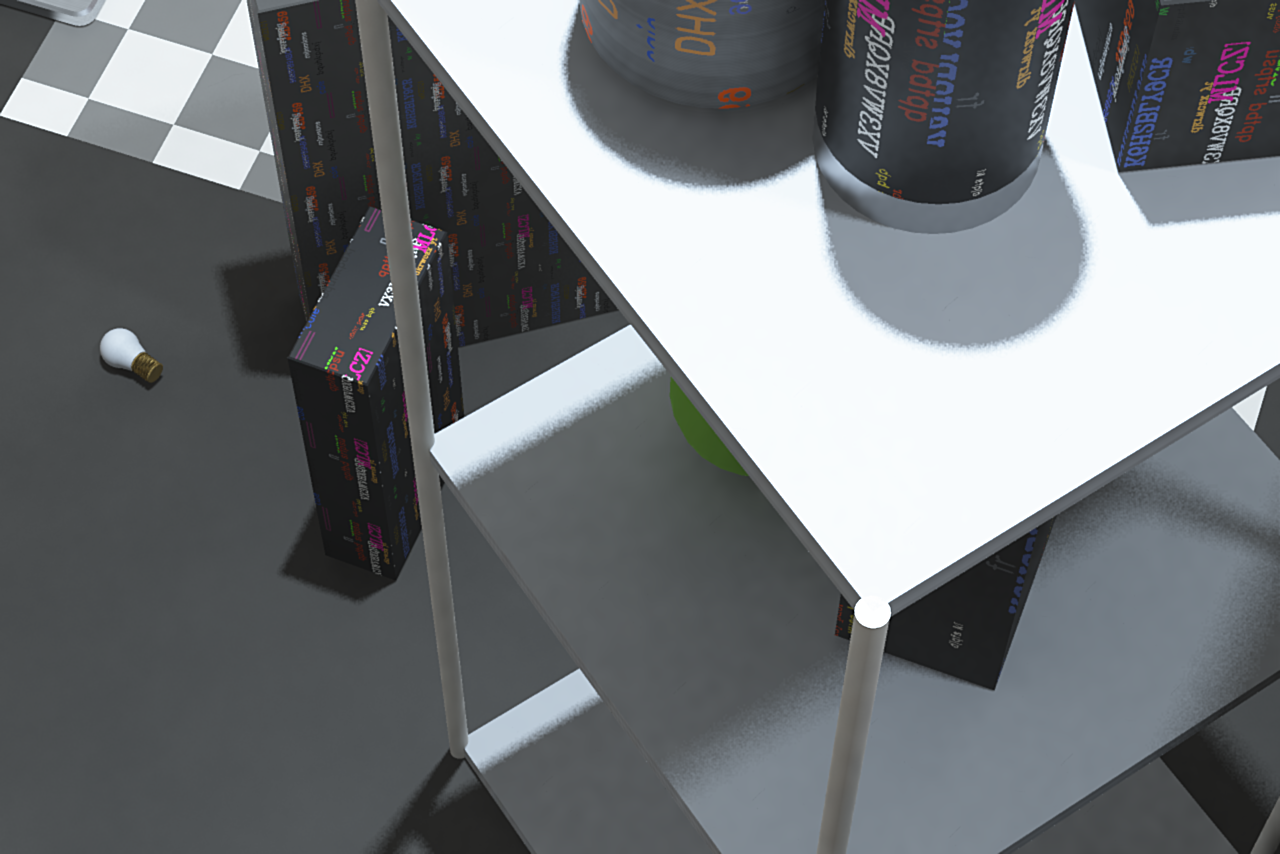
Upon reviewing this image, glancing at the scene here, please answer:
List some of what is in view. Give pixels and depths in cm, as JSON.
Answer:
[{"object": "box", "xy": [370, 396], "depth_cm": 126.2}]

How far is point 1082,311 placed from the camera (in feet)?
2.638

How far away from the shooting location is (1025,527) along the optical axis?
30.56 inches

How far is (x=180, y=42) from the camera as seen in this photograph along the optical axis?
1.583m

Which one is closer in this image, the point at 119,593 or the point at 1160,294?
the point at 1160,294

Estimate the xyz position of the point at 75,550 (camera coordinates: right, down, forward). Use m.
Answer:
(-0.282, 0.062, 1.422)

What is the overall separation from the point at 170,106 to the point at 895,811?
706 mm

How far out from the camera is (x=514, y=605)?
140.8 centimetres

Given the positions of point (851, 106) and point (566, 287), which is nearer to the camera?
point (851, 106)

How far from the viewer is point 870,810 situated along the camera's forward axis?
3.397 feet

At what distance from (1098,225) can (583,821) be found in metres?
0.596

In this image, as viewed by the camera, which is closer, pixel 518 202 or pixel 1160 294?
pixel 1160 294

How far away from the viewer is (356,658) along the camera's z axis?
4.571 ft

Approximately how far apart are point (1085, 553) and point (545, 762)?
359 mm

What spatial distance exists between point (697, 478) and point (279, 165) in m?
0.351

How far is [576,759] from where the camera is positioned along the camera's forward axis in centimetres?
135.5

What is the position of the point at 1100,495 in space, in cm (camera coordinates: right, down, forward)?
(17.8, 2.6, 110.2)

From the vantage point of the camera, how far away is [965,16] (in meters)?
0.731
